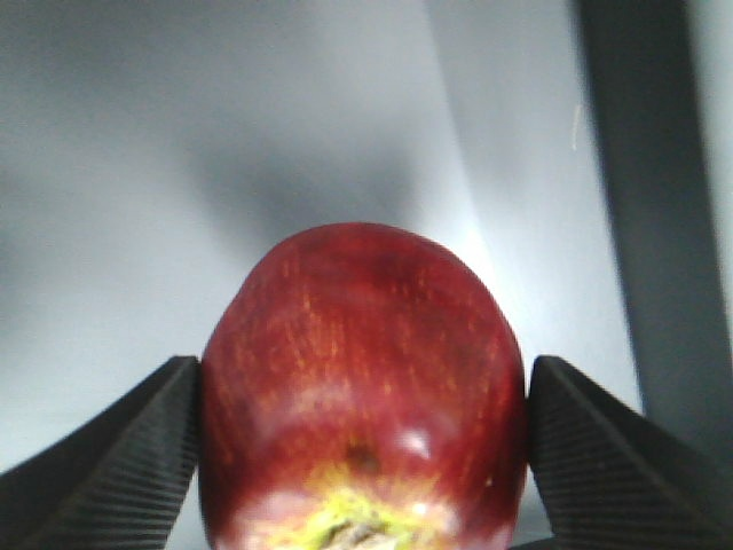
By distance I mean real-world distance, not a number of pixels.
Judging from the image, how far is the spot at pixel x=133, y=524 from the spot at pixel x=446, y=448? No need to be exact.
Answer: About 5 cm.
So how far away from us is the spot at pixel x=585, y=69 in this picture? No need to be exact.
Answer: About 22 cm.
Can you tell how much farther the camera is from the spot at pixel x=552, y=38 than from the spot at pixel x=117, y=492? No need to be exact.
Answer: About 14 cm.
